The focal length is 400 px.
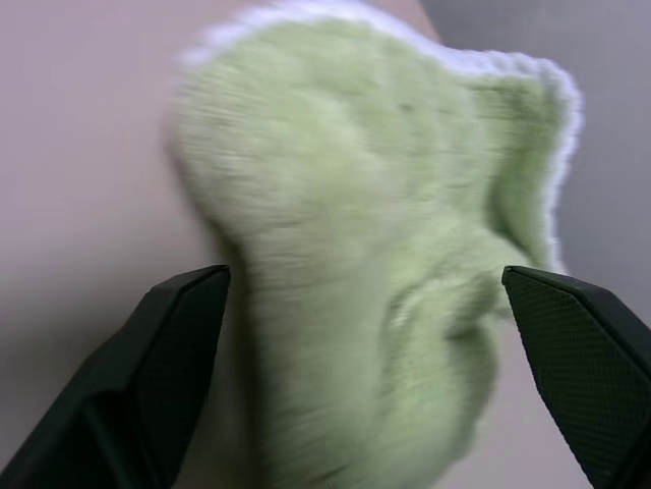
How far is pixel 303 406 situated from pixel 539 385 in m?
0.053

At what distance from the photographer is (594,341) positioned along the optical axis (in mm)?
70

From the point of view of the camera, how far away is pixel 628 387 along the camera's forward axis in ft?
0.206

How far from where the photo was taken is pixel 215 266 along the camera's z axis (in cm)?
9.1

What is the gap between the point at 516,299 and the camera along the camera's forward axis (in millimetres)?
101

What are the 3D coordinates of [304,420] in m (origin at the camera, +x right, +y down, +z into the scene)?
(-0.004, 0.035, 0.080)

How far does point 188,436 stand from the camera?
0.244 feet

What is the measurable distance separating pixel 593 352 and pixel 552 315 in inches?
0.57

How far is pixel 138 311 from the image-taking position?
6.9 cm

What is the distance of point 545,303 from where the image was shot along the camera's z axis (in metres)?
0.087

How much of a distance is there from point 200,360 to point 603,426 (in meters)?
0.075

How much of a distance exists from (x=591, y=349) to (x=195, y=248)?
0.083 metres

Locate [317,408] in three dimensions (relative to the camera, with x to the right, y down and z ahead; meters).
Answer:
(-0.002, 0.033, 0.080)

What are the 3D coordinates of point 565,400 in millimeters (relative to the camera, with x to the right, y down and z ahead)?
(47, 31, 79)

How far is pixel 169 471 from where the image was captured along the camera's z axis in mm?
68

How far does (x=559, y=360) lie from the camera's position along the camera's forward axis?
0.080 meters

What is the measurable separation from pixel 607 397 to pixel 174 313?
0.249ft
